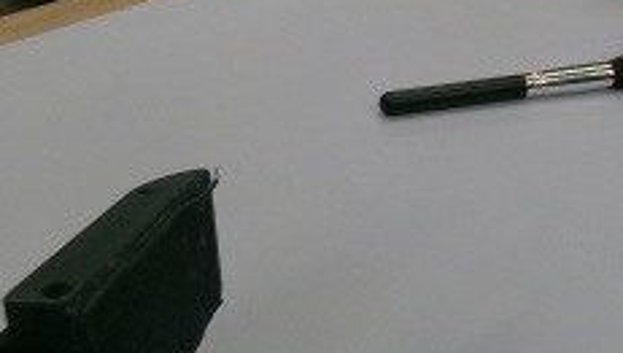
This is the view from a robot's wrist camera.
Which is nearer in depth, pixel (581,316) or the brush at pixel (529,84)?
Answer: pixel (581,316)
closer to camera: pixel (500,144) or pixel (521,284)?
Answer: Pixel (521,284) is closest.
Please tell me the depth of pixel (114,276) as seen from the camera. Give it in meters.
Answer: It's about 0.072 m away.
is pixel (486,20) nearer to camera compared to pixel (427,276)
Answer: no
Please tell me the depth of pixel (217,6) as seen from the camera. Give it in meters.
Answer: Roughly 0.405 m from the viewpoint.
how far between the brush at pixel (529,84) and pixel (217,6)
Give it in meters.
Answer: ~0.223 m
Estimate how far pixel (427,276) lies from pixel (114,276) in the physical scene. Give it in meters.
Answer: 0.163 m or so.
